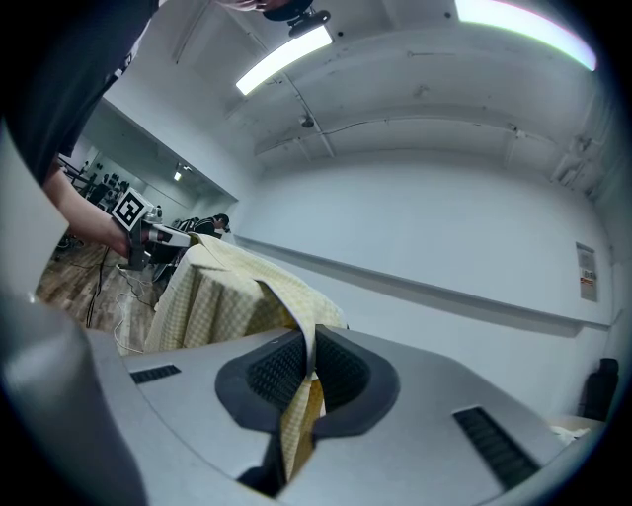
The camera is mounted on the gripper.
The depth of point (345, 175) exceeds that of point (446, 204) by 0.76 meters.
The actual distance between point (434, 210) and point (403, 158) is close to 0.86 meters.
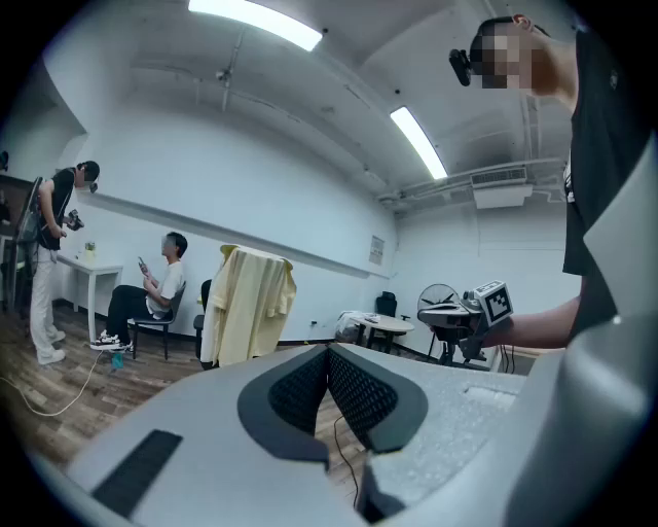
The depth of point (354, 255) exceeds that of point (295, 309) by 0.60 meters.
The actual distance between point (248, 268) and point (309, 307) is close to 1.90 meters.
